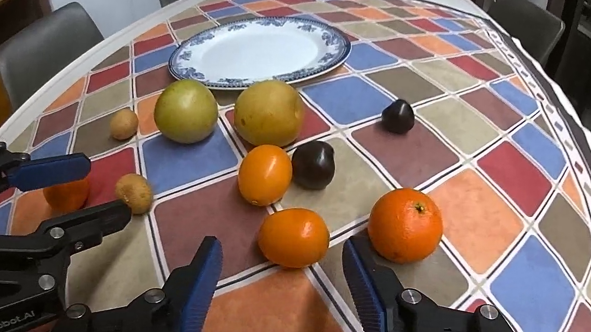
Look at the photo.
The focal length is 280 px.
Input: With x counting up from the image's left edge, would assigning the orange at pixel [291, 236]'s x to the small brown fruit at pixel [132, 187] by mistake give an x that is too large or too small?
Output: too large
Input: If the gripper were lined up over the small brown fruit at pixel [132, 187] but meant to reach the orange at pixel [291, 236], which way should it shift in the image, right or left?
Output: right
